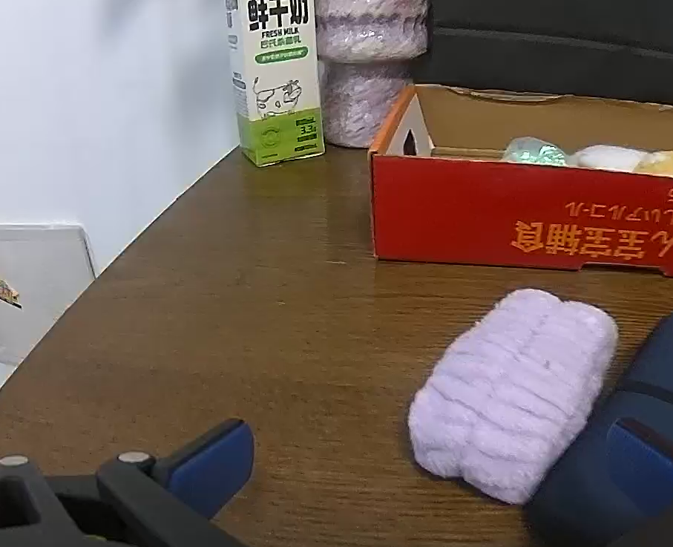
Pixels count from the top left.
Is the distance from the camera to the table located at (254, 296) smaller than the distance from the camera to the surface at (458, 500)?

No

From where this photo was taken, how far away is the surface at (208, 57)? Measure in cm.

It's about 66.8 cm away.

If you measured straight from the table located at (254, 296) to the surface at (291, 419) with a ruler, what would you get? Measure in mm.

Close to 110 mm.

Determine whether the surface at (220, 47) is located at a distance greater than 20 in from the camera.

Yes

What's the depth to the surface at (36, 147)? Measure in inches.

That's 31.3 in.

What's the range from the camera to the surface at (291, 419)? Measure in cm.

24.1 cm or so.

